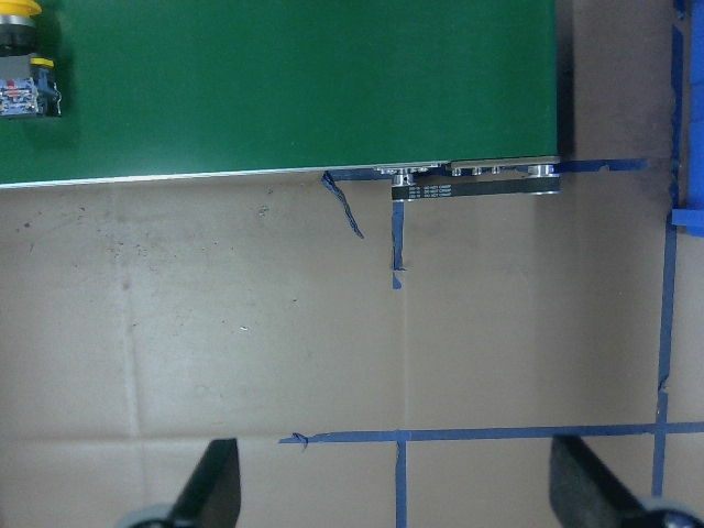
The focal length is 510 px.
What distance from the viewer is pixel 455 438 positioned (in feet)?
1.55

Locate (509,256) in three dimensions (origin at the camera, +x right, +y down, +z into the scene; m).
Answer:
(0.137, -0.006, 0.450)

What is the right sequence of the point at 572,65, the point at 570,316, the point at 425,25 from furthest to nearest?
the point at 570,316 → the point at 572,65 → the point at 425,25

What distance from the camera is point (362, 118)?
14.47 inches

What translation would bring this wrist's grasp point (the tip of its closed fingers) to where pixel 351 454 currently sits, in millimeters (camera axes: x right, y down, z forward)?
(-14, 121, 318)

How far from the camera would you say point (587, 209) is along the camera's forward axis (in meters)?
0.44

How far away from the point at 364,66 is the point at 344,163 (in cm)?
6.9

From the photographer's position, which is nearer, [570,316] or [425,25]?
[425,25]

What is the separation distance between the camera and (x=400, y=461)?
1.567 ft

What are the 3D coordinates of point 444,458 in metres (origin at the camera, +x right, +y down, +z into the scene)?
(0.084, 0.181, 0.476)

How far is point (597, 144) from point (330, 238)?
0.795 feet

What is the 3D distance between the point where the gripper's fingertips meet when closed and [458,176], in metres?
0.27

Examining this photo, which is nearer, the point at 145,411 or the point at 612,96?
the point at 612,96

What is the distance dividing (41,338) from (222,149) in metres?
0.26

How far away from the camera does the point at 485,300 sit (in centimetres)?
45.6

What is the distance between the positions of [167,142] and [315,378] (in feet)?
0.78

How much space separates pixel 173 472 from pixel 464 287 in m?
0.32

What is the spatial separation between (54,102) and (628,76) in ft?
1.49

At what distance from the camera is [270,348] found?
1.526 feet

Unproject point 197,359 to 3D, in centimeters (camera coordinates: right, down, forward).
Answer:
(-14.3, 8.7, 46.7)

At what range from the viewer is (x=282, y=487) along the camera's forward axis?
0.48 m

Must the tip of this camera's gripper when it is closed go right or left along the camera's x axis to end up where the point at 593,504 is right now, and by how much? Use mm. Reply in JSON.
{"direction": "right", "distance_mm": 43}

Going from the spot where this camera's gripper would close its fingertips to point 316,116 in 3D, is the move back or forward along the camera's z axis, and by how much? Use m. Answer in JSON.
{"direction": "forward", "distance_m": 0.208}

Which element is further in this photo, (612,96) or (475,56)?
(612,96)

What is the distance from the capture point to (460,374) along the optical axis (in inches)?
18.33

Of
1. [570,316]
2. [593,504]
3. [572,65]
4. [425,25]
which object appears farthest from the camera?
[570,316]

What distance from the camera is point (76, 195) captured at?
0.45m
